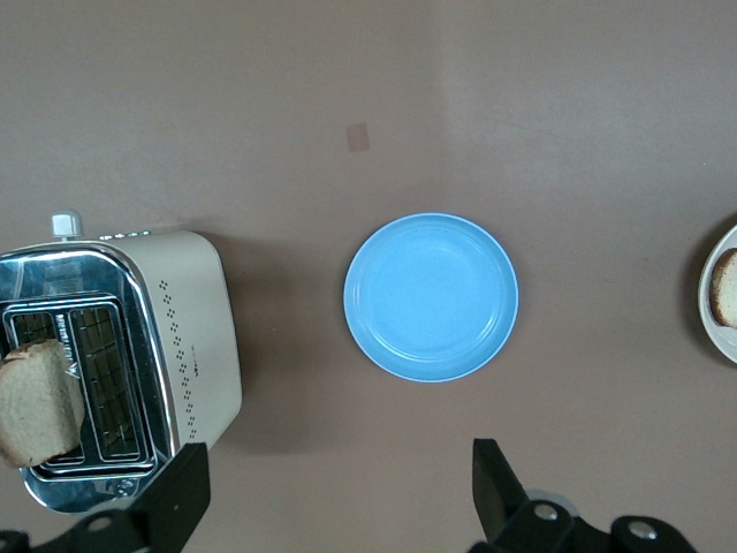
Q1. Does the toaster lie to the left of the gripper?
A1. yes

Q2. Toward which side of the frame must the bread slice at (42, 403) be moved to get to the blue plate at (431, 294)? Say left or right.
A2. right

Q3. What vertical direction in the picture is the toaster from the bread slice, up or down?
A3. up

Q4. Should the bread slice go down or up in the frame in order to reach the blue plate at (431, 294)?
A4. up

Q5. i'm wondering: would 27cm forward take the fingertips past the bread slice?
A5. yes

